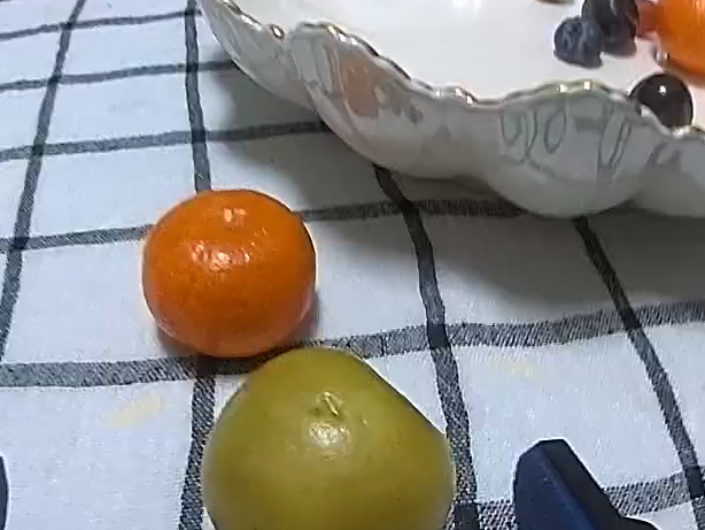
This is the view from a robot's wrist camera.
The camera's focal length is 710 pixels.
Would a camera move just long enough to touch the orange at (225, 263) be too short to touch the green apple at (327, 481)?
Answer:
no
In a Cartesian frame with y pointing up over the image, would subtracting the y of the green apple at (327, 481) from the y of the orange at (225, 263) give a positive or negative number?
Answer:
positive
